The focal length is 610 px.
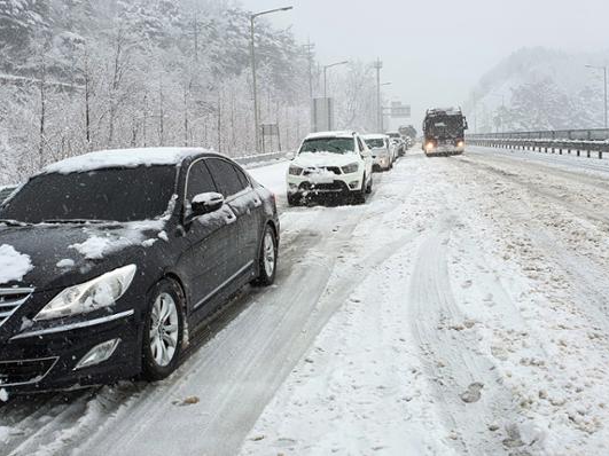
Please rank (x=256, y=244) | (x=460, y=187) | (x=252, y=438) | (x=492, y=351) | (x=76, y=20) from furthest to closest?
(x=76, y=20), (x=460, y=187), (x=256, y=244), (x=492, y=351), (x=252, y=438)

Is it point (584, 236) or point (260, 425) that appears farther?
point (584, 236)

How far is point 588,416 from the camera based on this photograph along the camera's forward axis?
3387mm

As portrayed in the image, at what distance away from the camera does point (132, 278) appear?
4023mm

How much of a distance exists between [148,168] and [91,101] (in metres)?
34.7

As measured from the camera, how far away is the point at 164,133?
2001 inches

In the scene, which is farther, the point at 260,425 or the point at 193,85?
the point at 193,85

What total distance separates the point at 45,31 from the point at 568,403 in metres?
66.5

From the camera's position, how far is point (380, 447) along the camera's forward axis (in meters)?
3.20

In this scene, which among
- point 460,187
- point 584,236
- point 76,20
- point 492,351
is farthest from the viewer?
point 76,20

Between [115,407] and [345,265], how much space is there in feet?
14.1

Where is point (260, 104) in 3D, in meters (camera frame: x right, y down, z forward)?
(-5.38, -15.27, 75.52)

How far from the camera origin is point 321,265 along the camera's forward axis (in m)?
7.92

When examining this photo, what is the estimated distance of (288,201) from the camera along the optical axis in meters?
14.7

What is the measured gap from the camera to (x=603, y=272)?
6.68 metres

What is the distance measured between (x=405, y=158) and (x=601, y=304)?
37.4 metres

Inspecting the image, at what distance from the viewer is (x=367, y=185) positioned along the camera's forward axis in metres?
16.4

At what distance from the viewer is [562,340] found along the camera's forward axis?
15.0ft

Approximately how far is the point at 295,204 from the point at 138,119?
29.3 metres

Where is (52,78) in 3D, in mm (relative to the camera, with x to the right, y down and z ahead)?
(-22817, -13553, 55959)

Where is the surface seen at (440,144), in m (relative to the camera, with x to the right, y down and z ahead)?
(9.21, -5.61, 40.70)

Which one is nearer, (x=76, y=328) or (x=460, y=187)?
(x=76, y=328)

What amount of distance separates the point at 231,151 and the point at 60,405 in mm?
56154
